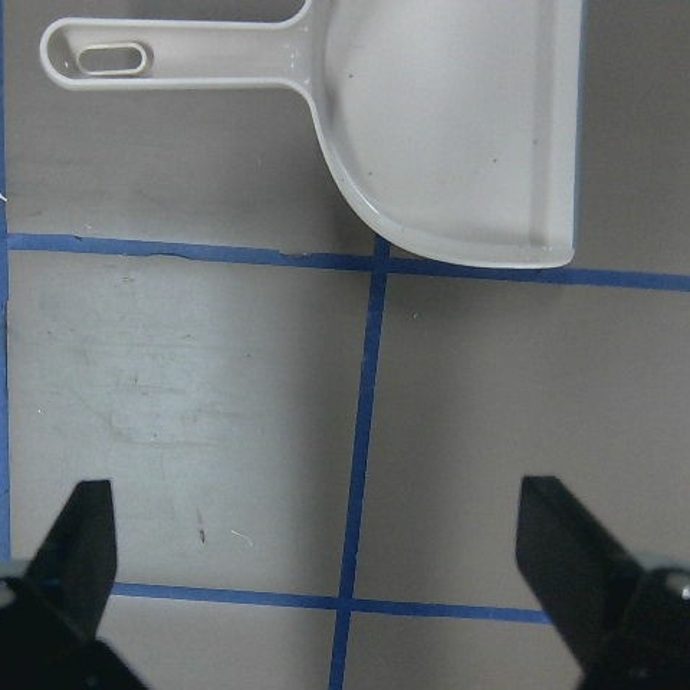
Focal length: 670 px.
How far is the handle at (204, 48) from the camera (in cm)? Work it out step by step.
Actual span ≈ 14.8 cm
Opposite edges: (40, 53), (312, 45)
Apparent span = sqrt((312 - 40)^2 + (53 - 45)^2) = 272 px
Depth = focal length * actual span / apparent span = 670 * 14.8 / 272 = 36.5 cm
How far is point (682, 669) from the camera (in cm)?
9.0
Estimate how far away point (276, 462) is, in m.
0.449
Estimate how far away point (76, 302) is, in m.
0.429
